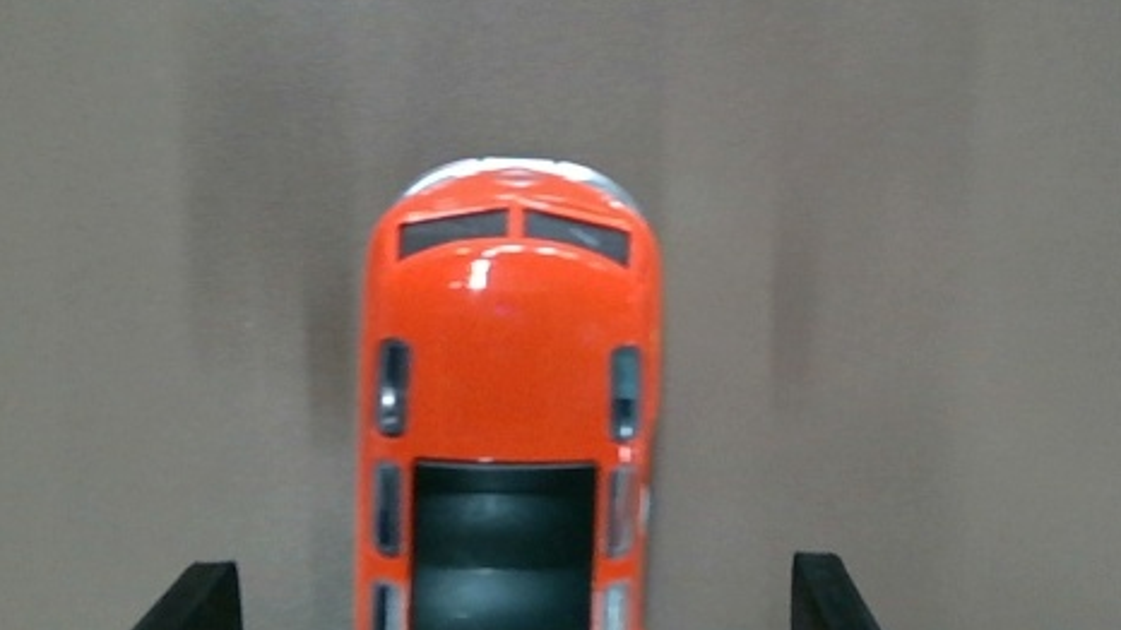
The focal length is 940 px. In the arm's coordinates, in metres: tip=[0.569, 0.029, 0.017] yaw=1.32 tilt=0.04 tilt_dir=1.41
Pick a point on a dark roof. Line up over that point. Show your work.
Dark roof: pixel (501, 626)
Going straight down, the gripper lands at: (521, 576)
Offset right in the image ~ -0.002 m
Offset up in the image ~ 0.009 m (measured parallel to the ground, though from here the point appears below the landing spot)
Image right, in the arm's axes = (cos(yaw), sin(yaw)) = (cos(1.32), sin(1.32)) = (0.248, 0.969)
Image up, in the arm's axes = (-sin(yaw), cos(yaw)) = (-0.969, 0.248)
Move = offset right * image right + offset up * image up = -0.002 * (0.248, 0.969) + 0.009 * (-0.969, 0.248) = (-0.009, 0.000) m
New position = tip + move = (0.569, 0.029) + (-0.009, 0.000) = (0.560, 0.029) m
Length of the move = sqrt((-0.009)**2 + 0.000**2) = 0.009 m
Lined up before moving (within 0.02 m)? 0.009 < 0.02, so yes
